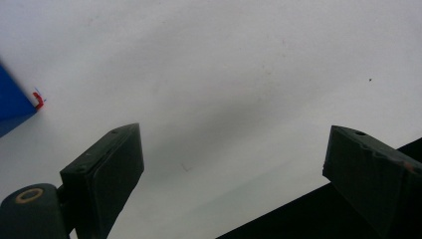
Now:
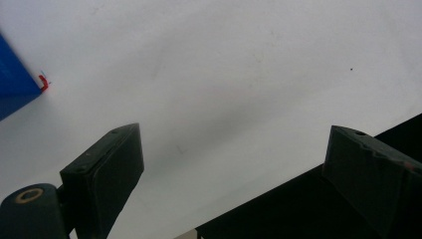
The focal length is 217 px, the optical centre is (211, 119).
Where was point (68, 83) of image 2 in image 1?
[64, 100]
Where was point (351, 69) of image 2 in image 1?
[370, 79]
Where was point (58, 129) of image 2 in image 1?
[56, 148]
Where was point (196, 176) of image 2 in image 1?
[202, 194]
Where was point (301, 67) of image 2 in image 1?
[314, 78]
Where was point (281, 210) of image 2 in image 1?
[291, 226]
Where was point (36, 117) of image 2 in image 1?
[32, 135]
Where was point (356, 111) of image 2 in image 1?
[374, 124]
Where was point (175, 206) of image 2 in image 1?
[181, 224]
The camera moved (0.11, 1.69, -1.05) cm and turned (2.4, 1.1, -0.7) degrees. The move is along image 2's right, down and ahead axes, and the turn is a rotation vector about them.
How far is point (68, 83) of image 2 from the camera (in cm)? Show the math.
In image 1: (64, 100)
Lens distortion: small
Without the rotation = (64, 100) rotated by (-2.4, -1.1, 0.7) degrees = (58, 107)
Disparity in y = 107 − 83 = 24 px
Pixels from centre = 107 − 119 = -12 px
Depth = (focal length × move down − pixels from centre × move ahead) / disparity = (217 × 1.69 − (-12) × (-1.05)) / 24 = (366.73 − 12.6) / 24 = 354.13 / 24 = 14.8 cm
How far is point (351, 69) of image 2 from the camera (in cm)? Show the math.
In image 1: (370, 79)
Lens distortion: small
Without the rotation = (370, 79) rotated by (-2.4, -1.1, 0.7) degrees = (363, 91)
Disparity in y = 91 − 69 = 22 px
Pixels from centre = 91 − 119 = -28 px
Depth = (focal length × move down − pixels from centre × move ahead) / disparity = (217 × 1.69 − (-28) × (-1.05)) / 22 = (366.73 − 29.4) / 22 = 337.33 / 22 = 15.3 cm
